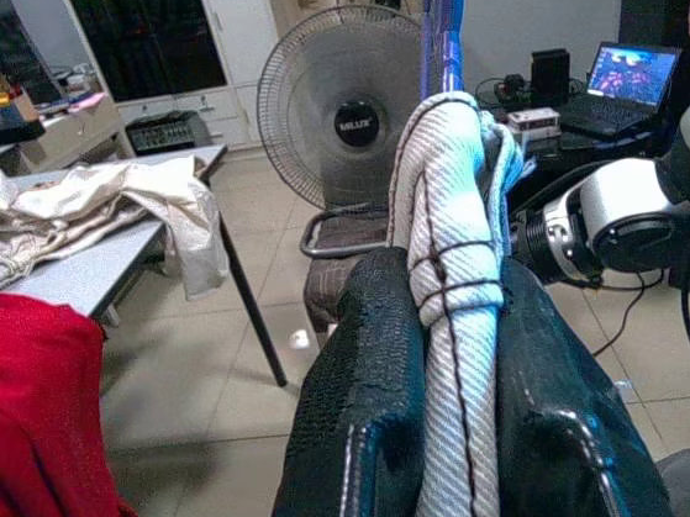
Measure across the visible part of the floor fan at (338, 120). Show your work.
Actual size ≈ 43.1 cm
Opposite edges: (338, 6), (338, 207)
Apparent size = 207 − 6 = 201 px
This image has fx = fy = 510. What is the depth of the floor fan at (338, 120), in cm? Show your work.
Distance = focal length × actual size / apparent size = 510 × 43.1 / 201 = 109.4 cm
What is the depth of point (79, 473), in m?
0.526
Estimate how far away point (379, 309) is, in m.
0.070
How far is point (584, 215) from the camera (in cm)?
36.3
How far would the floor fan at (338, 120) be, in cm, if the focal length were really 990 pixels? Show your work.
Distance = focal length × actual size / apparent size = 990 × 43.1 / 201 = 212.3 cm
